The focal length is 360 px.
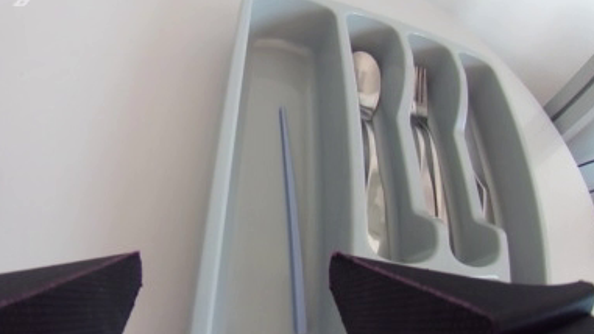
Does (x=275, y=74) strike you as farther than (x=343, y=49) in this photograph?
Yes

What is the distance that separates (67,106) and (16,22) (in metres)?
0.156

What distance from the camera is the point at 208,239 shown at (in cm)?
17.6

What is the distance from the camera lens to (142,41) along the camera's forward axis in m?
0.294

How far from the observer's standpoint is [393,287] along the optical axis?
0.080m

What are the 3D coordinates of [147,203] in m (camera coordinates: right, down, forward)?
(-0.099, 0.025, 0.221)

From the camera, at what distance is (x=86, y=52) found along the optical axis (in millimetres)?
270

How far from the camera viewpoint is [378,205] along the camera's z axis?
270 mm

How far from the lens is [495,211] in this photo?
1.005 ft

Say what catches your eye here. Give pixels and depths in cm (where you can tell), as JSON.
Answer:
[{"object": "organizer", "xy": [240, 110]}, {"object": "thin blue stick", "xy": [292, 219], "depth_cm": 24.4}]

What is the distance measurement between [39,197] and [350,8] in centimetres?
30.3

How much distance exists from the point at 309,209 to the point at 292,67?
0.465 ft

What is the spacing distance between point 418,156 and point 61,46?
34.4cm

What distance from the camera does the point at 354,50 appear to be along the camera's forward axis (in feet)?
1.080

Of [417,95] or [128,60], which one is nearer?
[128,60]

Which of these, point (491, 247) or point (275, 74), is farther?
point (275, 74)

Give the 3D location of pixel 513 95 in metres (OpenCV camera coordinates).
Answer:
(0.325, -0.102, 0.447)

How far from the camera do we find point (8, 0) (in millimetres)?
278
